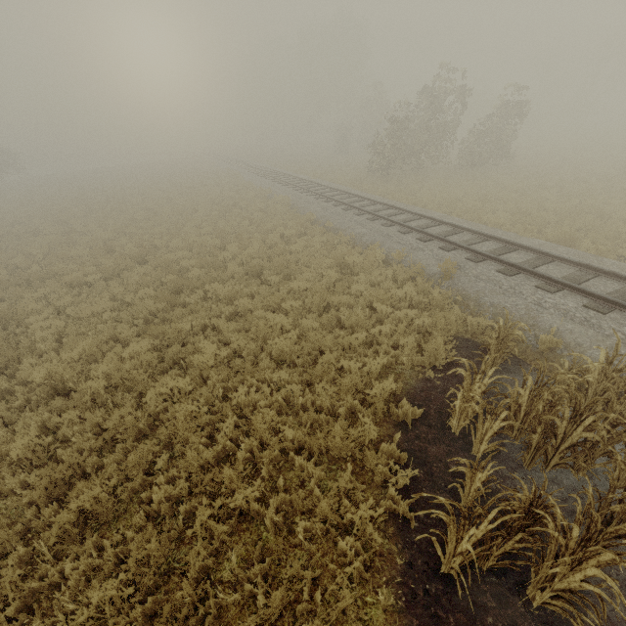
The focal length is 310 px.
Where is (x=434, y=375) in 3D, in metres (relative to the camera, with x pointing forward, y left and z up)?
(7.12, -2.77, -1.41)

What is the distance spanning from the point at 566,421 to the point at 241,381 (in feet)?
19.6

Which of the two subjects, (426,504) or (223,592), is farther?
(426,504)

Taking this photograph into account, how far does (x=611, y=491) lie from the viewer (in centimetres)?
369

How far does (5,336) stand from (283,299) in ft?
27.7

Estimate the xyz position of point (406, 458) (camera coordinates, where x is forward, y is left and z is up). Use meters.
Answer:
(5.16, -1.54, -2.39)

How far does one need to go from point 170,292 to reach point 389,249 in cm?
830

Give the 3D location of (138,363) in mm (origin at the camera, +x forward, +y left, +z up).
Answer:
(7609, 4245, -1225)

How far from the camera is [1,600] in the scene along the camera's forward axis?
4.19 meters

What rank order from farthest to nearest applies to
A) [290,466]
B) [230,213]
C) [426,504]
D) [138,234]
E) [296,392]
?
[230,213] → [138,234] → [296,392] → [290,466] → [426,504]

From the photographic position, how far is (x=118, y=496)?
5.30 metres

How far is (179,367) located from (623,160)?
32500 millimetres

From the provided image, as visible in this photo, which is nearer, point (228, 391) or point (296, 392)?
point (296, 392)

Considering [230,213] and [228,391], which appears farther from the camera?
[230,213]

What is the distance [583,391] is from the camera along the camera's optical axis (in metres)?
5.92

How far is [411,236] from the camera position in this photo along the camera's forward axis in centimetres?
1291

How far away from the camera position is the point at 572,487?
4918mm

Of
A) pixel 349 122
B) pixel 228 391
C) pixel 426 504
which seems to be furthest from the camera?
pixel 349 122

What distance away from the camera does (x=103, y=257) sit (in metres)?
14.0

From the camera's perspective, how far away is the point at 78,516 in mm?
5070
